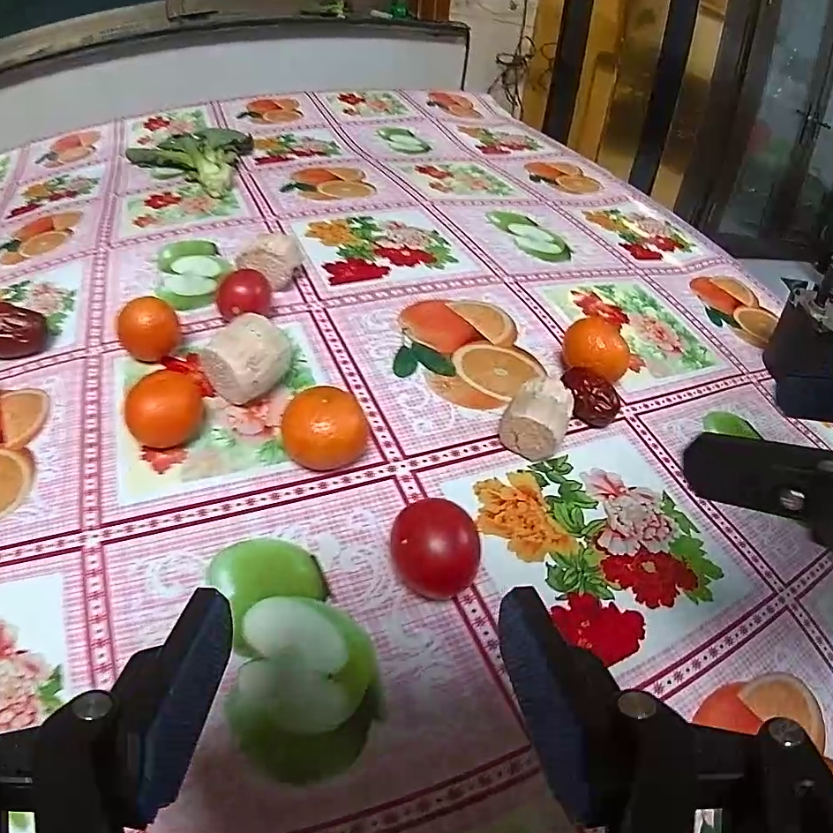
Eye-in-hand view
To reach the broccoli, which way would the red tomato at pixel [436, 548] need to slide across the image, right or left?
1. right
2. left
2. left
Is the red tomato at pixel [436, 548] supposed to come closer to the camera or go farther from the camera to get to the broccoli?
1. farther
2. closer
1. farther
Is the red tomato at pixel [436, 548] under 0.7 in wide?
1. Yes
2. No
2. No
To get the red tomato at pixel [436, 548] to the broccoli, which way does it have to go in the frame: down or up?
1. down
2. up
2. up
